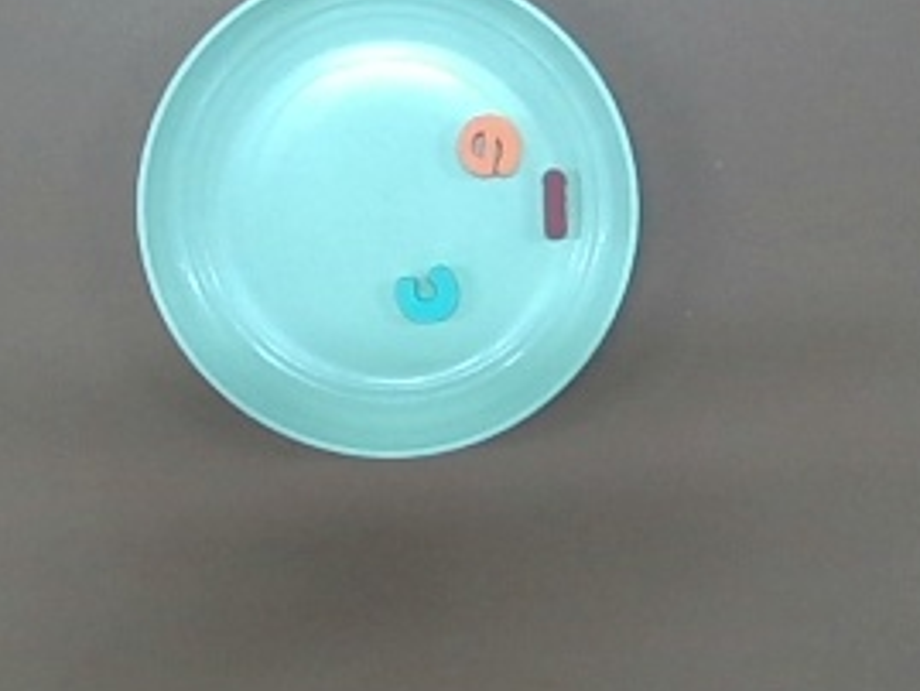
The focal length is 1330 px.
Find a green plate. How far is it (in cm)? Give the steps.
Location: (360, 265)
Endpoints: (138, 208), (637, 208)
Size in pixels = 637 − 138 = 499 px
Actual size ≈ 19.6 cm
Depth = focal length × actual size ÷ size in pixels = 1330 × 19.6 ÷ 499 = 52.2 cm
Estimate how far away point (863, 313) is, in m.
0.551
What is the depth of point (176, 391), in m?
0.556
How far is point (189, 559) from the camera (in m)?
0.565
